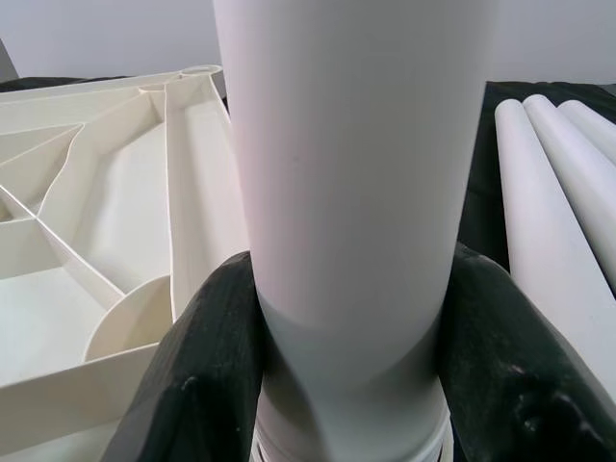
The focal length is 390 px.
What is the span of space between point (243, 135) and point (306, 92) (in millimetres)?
13

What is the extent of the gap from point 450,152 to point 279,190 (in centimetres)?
2.6

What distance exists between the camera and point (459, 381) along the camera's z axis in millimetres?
67

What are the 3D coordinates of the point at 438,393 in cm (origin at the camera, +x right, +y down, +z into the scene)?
(2.7, 3.4, 8.0)

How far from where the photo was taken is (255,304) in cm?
6.9

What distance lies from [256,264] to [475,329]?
0.122 feet

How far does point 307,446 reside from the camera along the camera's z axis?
0.08 metres

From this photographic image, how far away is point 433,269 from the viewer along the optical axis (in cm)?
6.3

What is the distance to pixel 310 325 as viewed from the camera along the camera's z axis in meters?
0.06

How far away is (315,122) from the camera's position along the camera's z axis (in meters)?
0.05

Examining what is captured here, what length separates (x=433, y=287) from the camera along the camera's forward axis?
0.07 metres

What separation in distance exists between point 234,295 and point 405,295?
0.094ft

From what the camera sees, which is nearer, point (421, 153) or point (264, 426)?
point (421, 153)

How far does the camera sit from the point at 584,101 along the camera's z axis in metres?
0.48

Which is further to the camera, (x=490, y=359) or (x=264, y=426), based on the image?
(x=264, y=426)

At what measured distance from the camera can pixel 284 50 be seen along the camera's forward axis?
5.1cm

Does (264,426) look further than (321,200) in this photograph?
Yes

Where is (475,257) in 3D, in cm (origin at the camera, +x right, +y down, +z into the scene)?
(3.2, 0.6, 7.4)

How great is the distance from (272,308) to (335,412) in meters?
0.02

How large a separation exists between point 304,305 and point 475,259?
3.4cm

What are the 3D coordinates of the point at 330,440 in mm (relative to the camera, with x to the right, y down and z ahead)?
(4, 42, 77)
